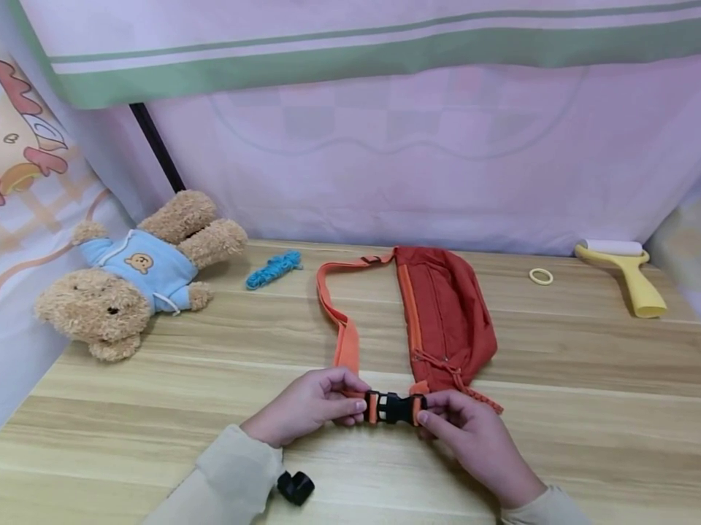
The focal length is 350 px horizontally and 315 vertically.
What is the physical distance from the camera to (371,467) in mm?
420

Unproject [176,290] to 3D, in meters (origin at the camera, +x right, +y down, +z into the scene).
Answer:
(-0.285, 0.050, 0.574)

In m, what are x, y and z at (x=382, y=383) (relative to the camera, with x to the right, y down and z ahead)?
(0.045, 0.190, 0.495)

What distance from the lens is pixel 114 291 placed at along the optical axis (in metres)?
0.489

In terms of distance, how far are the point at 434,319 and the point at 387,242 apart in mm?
259

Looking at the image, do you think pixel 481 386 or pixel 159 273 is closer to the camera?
pixel 481 386

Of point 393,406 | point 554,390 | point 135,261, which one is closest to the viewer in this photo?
point 393,406

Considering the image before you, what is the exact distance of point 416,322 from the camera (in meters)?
0.559

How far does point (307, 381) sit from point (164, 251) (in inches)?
13.62

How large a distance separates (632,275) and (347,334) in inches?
20.28

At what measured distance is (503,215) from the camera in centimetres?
70.8

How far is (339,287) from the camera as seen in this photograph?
2.126 feet

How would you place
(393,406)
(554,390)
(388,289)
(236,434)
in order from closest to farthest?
(236,434) < (393,406) < (554,390) < (388,289)

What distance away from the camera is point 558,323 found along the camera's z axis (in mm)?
583

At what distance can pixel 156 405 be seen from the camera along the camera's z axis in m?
0.471

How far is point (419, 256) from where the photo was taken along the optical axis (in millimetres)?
666

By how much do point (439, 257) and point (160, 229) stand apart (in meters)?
0.492

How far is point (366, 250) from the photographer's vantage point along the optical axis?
0.711 metres

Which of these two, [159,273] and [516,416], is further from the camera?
[159,273]

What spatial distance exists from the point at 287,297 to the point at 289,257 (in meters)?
0.092

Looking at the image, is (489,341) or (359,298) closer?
(489,341)

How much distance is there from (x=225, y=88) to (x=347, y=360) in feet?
1.584

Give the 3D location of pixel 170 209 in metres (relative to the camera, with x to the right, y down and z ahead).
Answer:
(-0.303, -0.100, 0.593)
